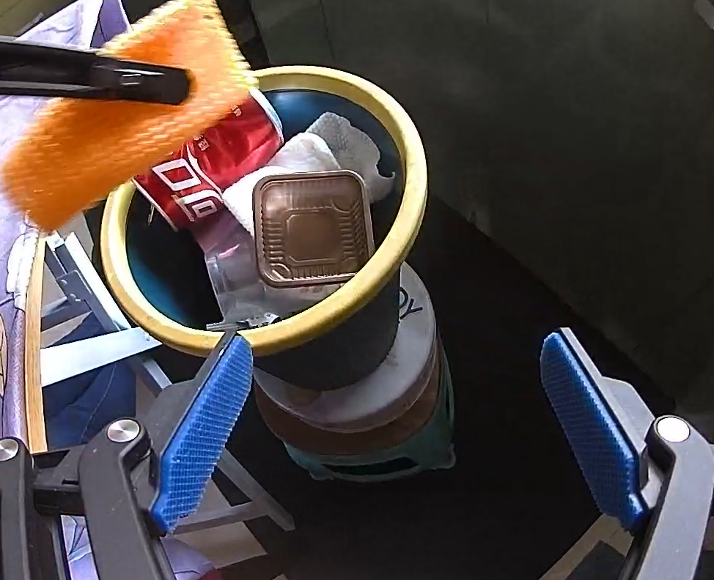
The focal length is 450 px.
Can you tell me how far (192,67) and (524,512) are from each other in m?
0.84

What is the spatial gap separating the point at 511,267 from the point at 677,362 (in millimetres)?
410

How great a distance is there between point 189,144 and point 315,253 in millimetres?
122

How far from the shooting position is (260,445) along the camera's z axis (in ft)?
2.83

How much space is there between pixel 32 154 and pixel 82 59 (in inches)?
3.07

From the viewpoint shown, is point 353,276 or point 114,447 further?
point 353,276

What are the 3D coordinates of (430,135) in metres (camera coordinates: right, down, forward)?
(0.134, -0.282, 0.786)

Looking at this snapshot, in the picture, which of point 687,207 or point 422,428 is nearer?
point 687,207

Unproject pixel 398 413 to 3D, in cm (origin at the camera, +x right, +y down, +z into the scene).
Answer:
(4.5, 14.2, 50.3)

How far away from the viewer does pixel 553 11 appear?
37.7 cm

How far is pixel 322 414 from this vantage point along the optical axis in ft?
1.56

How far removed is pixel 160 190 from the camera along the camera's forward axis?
28.5 centimetres

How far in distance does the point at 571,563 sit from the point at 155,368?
0.78 metres

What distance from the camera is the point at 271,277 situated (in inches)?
10.37

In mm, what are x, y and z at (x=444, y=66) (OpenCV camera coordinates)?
(128, -331, 605)

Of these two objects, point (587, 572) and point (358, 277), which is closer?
point (358, 277)

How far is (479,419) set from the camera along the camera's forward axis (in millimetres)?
814

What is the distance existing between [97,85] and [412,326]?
0.40m

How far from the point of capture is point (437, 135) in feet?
2.51

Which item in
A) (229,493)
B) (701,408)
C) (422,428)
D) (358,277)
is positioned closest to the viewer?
(358,277)

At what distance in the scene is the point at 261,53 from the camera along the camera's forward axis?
4.268ft

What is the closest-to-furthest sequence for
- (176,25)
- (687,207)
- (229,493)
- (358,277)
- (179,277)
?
(176,25), (358,277), (179,277), (687,207), (229,493)

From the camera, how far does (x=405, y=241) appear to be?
0.25 metres
